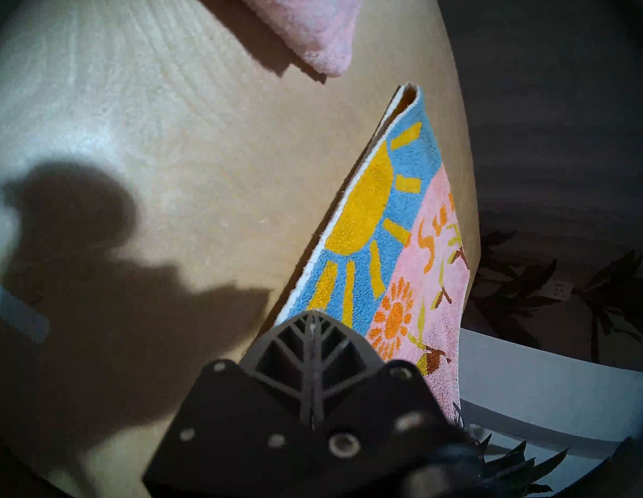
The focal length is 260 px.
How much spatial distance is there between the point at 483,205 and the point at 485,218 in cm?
8.5

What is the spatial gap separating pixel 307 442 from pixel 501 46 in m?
1.022

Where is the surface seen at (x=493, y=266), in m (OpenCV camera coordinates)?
(0.762, 0.079, 1.095)

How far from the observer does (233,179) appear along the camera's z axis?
0.126 meters

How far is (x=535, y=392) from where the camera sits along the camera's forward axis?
1.919ft

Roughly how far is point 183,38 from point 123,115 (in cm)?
4.3

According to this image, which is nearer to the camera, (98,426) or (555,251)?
(98,426)

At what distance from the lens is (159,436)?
0.116 m

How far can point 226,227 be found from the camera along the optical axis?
0.129m

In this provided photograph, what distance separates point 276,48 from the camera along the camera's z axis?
0.128 meters

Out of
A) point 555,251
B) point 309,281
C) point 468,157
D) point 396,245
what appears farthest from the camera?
point 555,251

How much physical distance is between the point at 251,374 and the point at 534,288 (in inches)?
50.19

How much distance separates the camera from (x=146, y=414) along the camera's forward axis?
0.110 metres

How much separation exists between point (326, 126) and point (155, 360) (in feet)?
0.548

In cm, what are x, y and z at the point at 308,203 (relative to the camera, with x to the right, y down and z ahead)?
(-0.8, -3.0, 16.9)

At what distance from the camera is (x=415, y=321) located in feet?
1.053

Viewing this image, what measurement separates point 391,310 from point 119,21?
0.288 meters

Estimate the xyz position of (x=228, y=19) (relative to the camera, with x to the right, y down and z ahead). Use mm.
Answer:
(-45, -111, 106)

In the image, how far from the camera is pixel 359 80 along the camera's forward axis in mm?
185

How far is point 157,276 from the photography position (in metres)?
0.108

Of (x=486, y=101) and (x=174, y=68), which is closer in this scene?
(x=174, y=68)

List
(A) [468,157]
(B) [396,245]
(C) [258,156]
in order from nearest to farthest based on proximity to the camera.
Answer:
(C) [258,156] → (B) [396,245] → (A) [468,157]

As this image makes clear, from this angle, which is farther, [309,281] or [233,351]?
[309,281]
